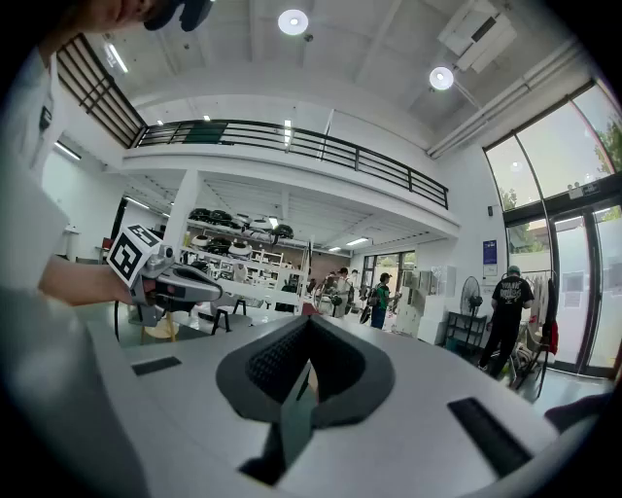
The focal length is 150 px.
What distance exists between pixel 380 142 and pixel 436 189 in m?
1.818

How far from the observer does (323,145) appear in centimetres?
243.8

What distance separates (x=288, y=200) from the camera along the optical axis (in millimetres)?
3164

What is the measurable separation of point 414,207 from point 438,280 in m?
1.766

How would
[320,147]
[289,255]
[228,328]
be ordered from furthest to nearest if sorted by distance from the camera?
[289,255] > [320,147] > [228,328]

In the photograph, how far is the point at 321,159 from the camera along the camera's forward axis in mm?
2372

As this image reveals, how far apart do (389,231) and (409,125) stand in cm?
304.6

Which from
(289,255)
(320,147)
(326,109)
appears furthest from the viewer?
(289,255)

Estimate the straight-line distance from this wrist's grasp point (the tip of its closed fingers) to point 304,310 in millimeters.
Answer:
2891

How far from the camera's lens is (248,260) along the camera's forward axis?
6.747 feet

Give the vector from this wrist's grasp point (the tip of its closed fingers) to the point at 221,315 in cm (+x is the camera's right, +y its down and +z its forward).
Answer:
(-98.1, 71.3, 125.9)

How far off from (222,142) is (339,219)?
10.457 feet

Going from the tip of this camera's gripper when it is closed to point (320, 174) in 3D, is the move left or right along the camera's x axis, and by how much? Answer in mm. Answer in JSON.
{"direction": "right", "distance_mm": 132}

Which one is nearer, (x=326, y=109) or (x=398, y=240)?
(x=326, y=109)

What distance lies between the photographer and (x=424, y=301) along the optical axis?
280.0 cm

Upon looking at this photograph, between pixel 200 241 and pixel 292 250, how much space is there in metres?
5.167

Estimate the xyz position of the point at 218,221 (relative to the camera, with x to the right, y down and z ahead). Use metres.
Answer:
(-1.363, -0.348, 1.918)

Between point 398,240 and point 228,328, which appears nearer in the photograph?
point 228,328

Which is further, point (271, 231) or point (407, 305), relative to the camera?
point (407, 305)

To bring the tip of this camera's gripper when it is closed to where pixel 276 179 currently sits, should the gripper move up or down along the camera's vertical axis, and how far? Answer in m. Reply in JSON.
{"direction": "up", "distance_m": 1.009}

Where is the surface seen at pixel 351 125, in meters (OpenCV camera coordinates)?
(0.958, -2.911, 2.957)

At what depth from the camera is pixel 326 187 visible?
6.964 ft

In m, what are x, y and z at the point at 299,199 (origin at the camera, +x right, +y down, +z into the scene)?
(-0.265, -0.982, 3.105)

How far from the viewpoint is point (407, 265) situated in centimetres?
440.4

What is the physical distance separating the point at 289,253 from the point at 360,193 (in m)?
5.271

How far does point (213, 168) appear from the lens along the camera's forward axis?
1874 mm

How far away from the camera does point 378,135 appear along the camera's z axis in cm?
300.9
